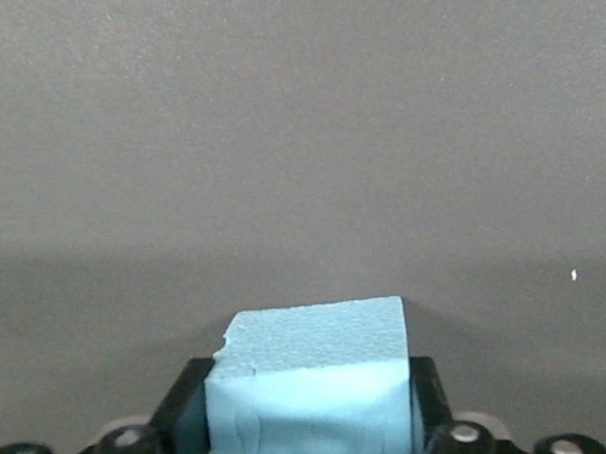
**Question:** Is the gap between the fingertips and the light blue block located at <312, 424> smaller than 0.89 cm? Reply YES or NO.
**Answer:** NO

